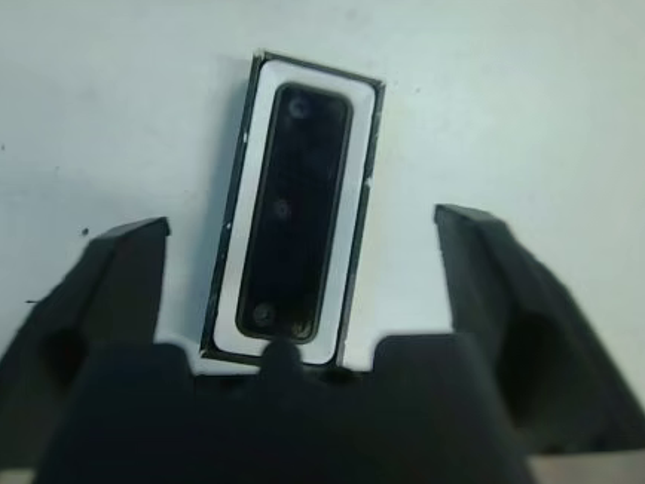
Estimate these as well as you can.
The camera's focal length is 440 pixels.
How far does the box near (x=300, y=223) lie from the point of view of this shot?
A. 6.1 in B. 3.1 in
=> A
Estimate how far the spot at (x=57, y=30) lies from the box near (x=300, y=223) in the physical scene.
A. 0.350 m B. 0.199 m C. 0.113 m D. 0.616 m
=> C
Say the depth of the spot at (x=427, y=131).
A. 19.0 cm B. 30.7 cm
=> A
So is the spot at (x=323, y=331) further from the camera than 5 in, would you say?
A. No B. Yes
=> B
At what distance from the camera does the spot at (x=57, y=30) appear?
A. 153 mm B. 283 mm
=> A
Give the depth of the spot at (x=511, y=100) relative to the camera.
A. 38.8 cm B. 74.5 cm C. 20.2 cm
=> C
